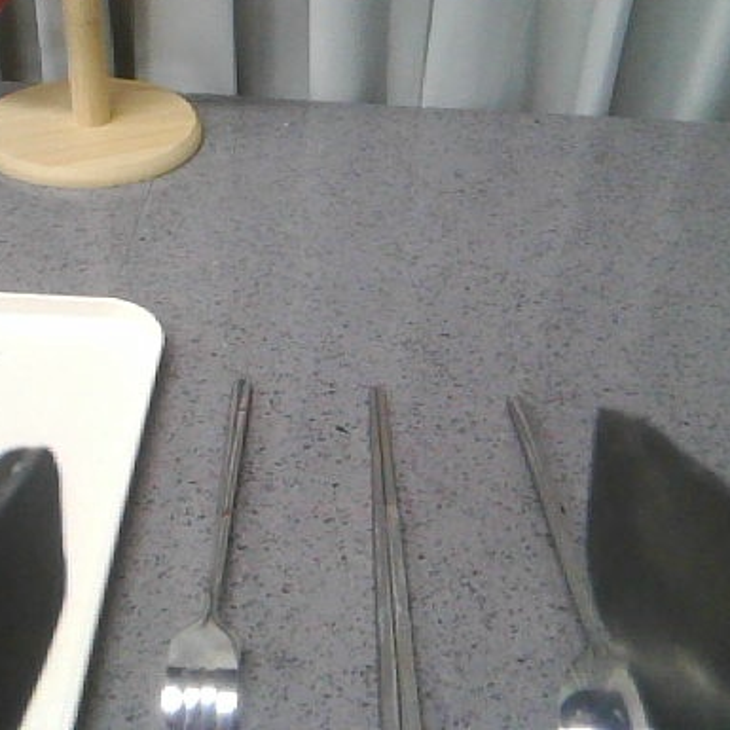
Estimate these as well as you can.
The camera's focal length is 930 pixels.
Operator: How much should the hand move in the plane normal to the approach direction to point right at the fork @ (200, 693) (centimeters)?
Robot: Left by 4.3 cm; down by 17.9 cm.
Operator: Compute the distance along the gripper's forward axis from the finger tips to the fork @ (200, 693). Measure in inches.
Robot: About 5.8 in.
